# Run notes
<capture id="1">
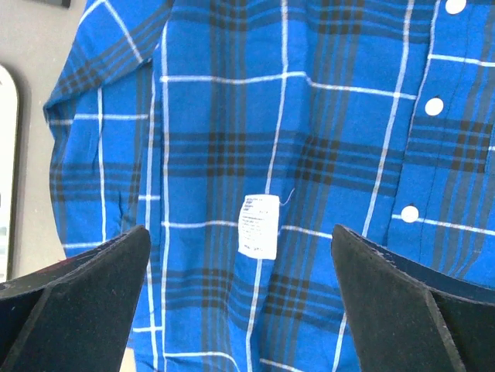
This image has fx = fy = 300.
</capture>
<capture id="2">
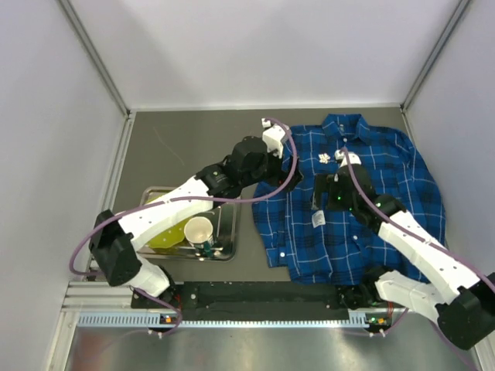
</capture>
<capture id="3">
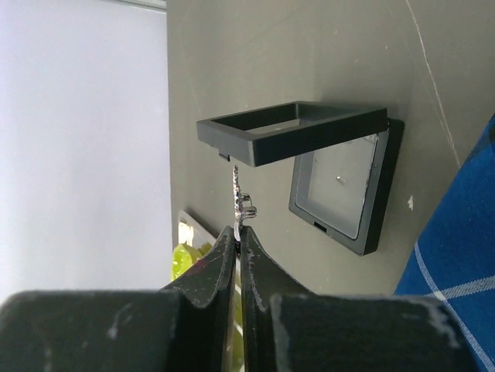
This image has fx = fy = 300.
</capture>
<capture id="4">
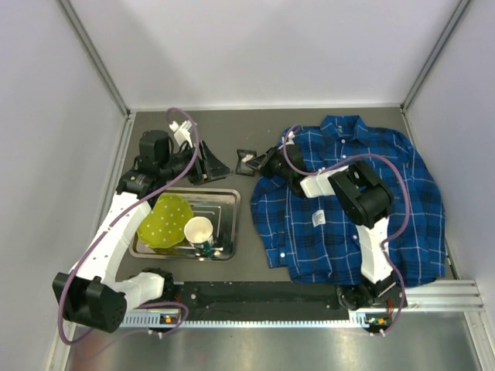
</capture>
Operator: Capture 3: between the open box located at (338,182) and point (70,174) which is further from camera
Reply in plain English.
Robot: The farther one is point (70,174).
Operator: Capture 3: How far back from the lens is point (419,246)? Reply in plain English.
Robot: Roughly 11.8 cm.
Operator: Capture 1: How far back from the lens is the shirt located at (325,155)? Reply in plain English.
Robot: About 25.6 cm.
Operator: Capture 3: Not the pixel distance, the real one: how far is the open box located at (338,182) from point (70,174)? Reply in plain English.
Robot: The distance is about 57.4 cm.
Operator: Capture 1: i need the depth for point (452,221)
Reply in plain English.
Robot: Its depth is about 23.8 cm.
